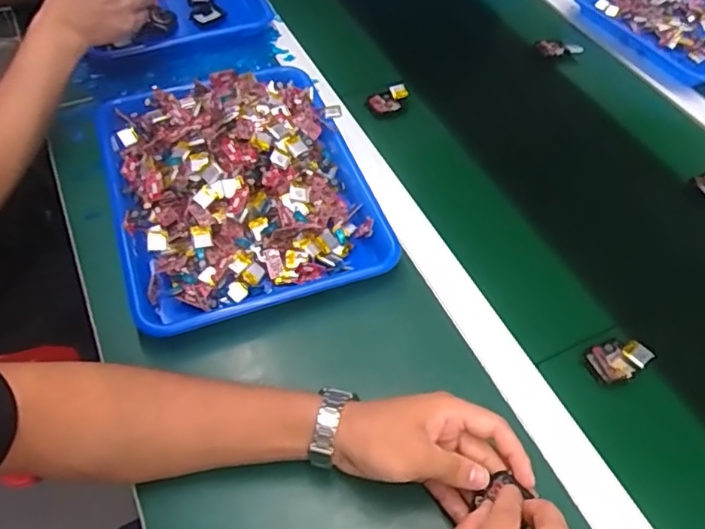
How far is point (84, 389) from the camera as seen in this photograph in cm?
40.6

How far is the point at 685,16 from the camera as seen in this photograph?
822 millimetres

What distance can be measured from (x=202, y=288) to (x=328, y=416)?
18.8 cm

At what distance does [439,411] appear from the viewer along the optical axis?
403 millimetres

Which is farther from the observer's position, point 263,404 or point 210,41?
point 210,41

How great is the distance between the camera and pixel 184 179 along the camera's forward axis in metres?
0.565

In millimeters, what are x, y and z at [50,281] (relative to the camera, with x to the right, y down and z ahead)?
(-402, 23, 773)

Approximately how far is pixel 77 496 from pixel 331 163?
84.9 cm

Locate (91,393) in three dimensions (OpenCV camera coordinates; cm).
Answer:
(-18.2, 9.0, 40.5)

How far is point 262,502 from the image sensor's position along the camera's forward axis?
0.426 m

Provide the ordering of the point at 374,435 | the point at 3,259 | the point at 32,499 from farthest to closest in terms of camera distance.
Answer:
the point at 32,499
the point at 3,259
the point at 374,435

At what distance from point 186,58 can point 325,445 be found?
550 mm

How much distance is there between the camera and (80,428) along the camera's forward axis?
15.63 inches

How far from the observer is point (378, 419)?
0.398 meters

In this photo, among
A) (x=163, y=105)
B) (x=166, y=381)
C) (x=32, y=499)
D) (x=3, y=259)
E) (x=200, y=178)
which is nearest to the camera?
(x=166, y=381)

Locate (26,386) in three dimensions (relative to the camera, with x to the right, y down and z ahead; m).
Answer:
(-0.222, 0.083, 0.395)

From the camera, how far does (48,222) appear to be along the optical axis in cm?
77.3

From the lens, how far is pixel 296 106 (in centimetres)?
62.7

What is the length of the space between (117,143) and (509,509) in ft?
1.749

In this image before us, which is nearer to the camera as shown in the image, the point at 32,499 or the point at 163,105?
the point at 163,105

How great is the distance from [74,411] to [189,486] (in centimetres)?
10.1

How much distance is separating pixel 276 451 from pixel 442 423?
0.120 m
